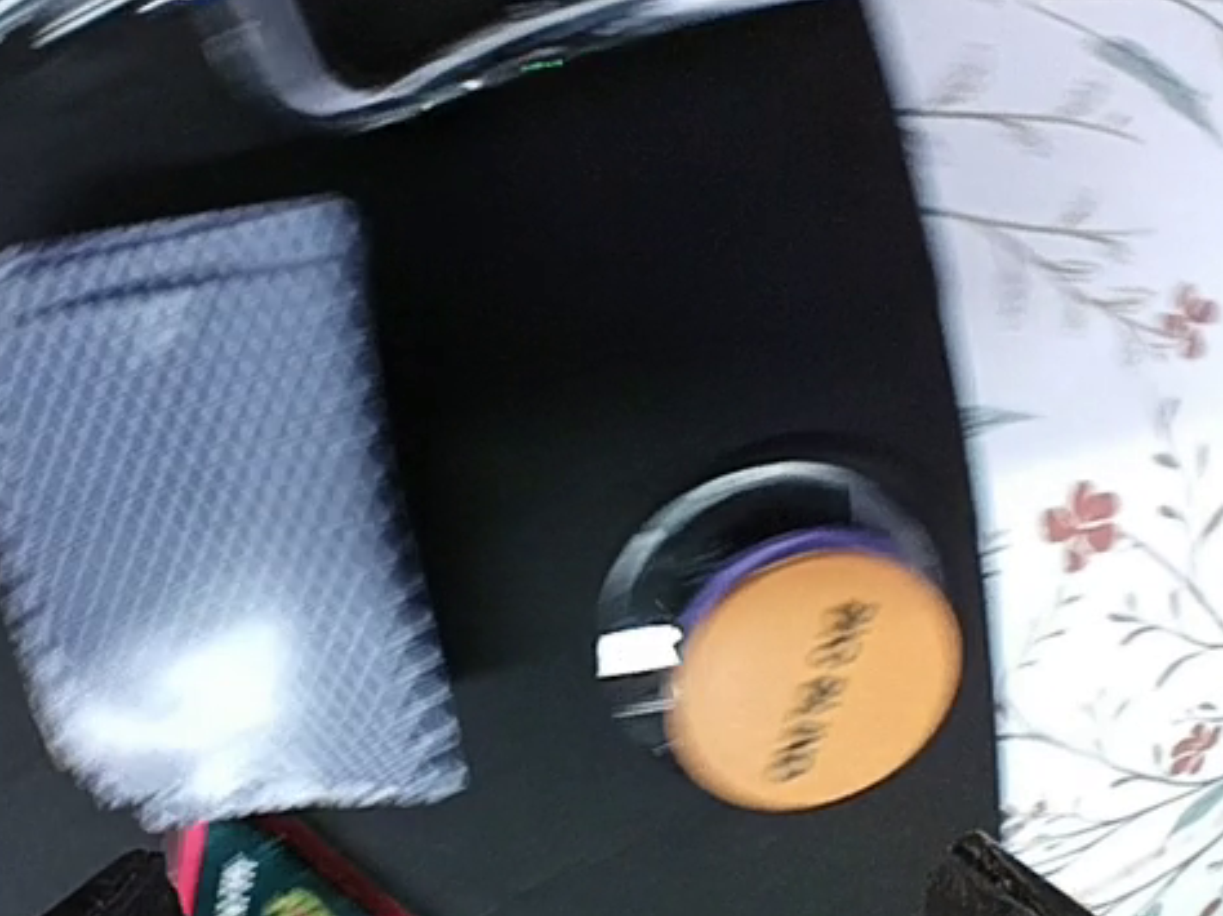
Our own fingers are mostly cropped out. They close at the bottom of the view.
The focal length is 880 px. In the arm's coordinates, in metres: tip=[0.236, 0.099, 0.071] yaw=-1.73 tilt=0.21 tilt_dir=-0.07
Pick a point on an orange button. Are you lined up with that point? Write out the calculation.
Orange button: at (816, 679)
Where the gripper would land: (559, 662)
Error right in the picture: about 0.043 m
Error up in the picture: about 0.004 m
Picture right, in the arm's axes = (cos(yaw), sin(yaw)) = (cos(-1.73), sin(-1.73)) = (-0.159, -0.987)
Picture up, in the arm's axes = (-sin(yaw), cos(yaw)) = (0.987, -0.159)
Move = error right * picture right + error up * picture up = 0.043 * (-0.159, -0.987) + 0.004 * (0.987, -0.159) = (-0.003, -0.043) m
Target = tip + move = (0.236, 0.099) + (-0.003, -0.043) = (0.233, 0.056) m
Length of the move = sqrt((-0.003)^2 + (-0.043)^2) = 0.043 m
Lined up (within 0.02 m)? 0.043 >= 0.02, so no
